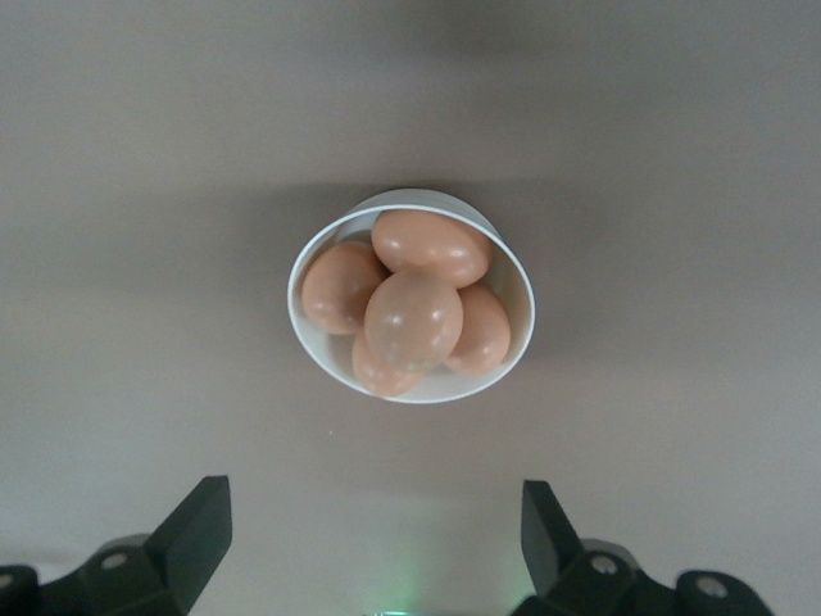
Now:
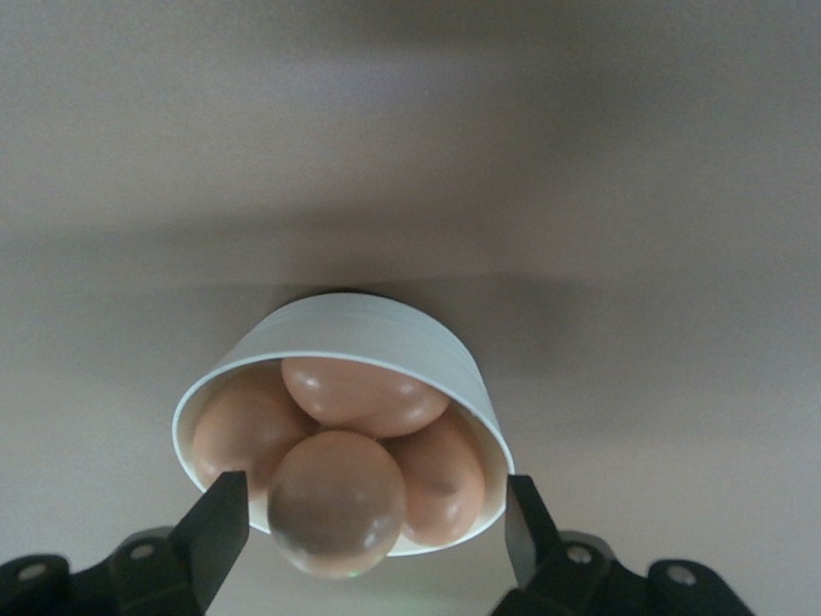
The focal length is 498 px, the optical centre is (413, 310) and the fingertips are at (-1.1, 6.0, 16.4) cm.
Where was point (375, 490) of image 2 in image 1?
[443, 306]
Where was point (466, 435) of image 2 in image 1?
[499, 301]
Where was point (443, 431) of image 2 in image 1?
[483, 294]
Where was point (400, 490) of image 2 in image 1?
[460, 314]
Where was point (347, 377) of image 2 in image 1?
[423, 230]
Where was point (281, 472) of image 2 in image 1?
[375, 296]
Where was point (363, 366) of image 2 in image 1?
[438, 217]
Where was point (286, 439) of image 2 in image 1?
[372, 286]
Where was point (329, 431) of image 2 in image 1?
[407, 270]
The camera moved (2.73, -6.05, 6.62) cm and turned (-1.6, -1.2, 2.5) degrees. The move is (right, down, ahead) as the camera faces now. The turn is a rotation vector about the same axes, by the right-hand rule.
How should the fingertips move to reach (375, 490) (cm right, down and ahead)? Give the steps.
In image 1: (443, 306)
Lens distortion: small
With the camera's turn undone = (443, 306) rotated by (1.6, 1.2, -2.5) degrees = (453, 291)
Disparity in y = 291 - 490 = -199 px
Pixels from centre = 291 - 310 = -19 px
Depth = (focal length * move down - pixels from centre * move ahead) / disparity = (498 * (-6.05) - (-19) * 6.62) / (-199) = (-3012.9 - (-125.78)) / (-199) = -2887.12 / (-199) = 14.5 cm
Right of the camera = (x - centre x) * depth / focal length = (375 - 413) * 14.5 / 498 = -1.1 cm
Down from the camera = (y - centre y) * depth / focal length = (490 - 310) * 14.5 / 498 = 5.2 cm
Offset = (right, down, depth) - fingertips = (-1.1, 5.2, 14.5) - (-1.1, 6.0, 16.4) = (0.0, -0.8, -1.9) cm
Is that point where the fingertips would close? yes
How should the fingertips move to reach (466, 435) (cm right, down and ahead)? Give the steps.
In image 1: (499, 301)
Lens distortion: small
With the camera's turn undone = (499, 301) rotated by (1.6, 1.2, -2.5) degrees = (509, 283)
Disparity in y = 283 - 435 = -152 px
Pixels from centre = 283 - 310 = -27 px
Depth = (focal length * move down - pixels from centre * move ahead) / disparity = (498 * (-6.05) - (-27) * 6.62) / (-152) = (-3012.9 - (-178.74)) / (-152) = -2834.16 / (-152) = 18.6 cm
Right of the camera = (x - centre x) * depth / focal length = (466 - 413) * 18.6 / 498 = 2.0 cm
Down from the camera = (y - centre y) * depth / focal length = (435 - 310) * 18.6 / 498 = 4.7 cm
Offset = (right, down, depth) - fingertips = (2.0, 4.7, 18.6) - (-1.1, 6.0, 16.4) = (3.1, -1.3, 2.2) cm
Is that point where the fingertips would close? no
